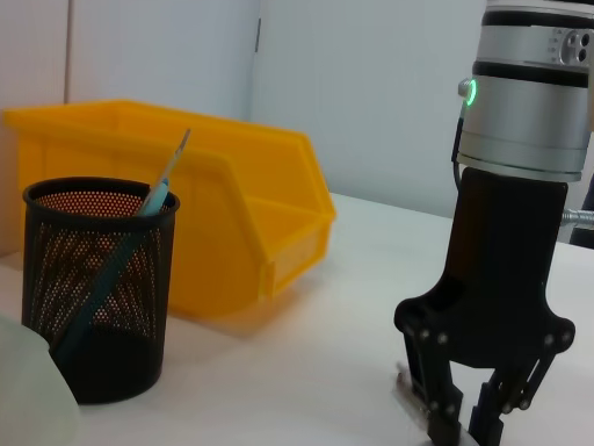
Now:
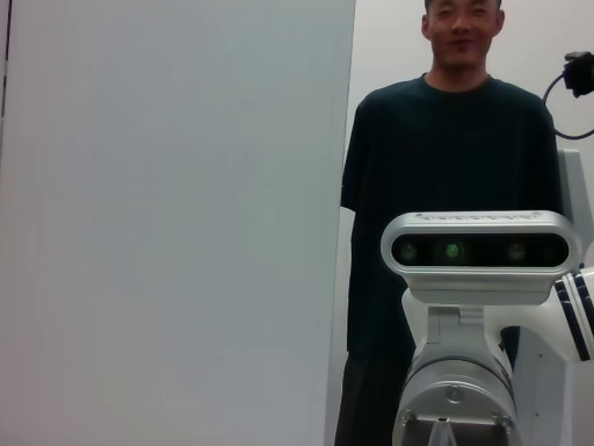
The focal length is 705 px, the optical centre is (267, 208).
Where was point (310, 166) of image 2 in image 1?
out of view
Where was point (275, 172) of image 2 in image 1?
out of view
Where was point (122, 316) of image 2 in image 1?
[372, 52]
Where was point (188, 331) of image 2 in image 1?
[432, 70]
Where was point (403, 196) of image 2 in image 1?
out of view
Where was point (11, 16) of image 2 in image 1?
out of view
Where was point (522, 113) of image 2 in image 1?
out of view
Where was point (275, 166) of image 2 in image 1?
out of view
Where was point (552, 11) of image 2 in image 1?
out of view
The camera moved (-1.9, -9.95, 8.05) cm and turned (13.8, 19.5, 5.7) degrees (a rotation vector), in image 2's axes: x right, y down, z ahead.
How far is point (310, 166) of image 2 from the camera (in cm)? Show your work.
In image 1: out of view, so can't triangulate
Depth by eye ≈ 80.3 cm
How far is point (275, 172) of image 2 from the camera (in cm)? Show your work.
In image 1: out of view, so can't triangulate
Depth by eye ≈ 80.5 cm
